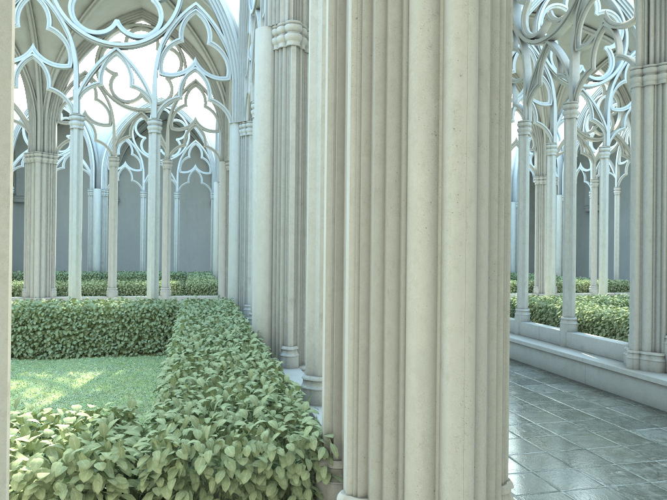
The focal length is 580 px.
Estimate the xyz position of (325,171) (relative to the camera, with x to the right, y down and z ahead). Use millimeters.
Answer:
(-38, -367, 2698)

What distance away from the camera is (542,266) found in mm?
17069

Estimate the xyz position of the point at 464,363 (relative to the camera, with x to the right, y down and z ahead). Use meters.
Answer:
(0.47, 0.41, 2.06)

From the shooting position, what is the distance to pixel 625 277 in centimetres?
2505

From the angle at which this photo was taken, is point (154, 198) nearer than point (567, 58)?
No

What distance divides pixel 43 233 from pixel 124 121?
9748mm

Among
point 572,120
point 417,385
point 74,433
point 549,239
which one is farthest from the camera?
point 549,239

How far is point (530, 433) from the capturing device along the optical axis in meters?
5.63

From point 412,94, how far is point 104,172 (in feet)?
72.7

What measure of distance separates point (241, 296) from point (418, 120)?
8566 mm

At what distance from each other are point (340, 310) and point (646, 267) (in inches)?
227

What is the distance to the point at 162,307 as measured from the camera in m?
9.27

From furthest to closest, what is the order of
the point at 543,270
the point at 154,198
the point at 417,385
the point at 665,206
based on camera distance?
the point at 543,270 > the point at 154,198 > the point at 665,206 > the point at 417,385

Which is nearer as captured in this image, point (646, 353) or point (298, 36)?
point (298, 36)

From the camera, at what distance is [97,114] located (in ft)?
76.4

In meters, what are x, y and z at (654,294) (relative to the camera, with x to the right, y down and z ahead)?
(3.88, 0.54, 6.98)

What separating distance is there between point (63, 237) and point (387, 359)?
26.6 meters

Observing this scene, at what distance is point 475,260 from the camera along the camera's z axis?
209 cm

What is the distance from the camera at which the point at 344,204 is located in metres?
2.65

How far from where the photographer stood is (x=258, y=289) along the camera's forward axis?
5.94m

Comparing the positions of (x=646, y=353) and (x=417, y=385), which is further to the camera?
(x=646, y=353)

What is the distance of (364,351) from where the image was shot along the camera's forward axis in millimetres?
2248

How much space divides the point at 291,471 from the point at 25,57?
9.59m
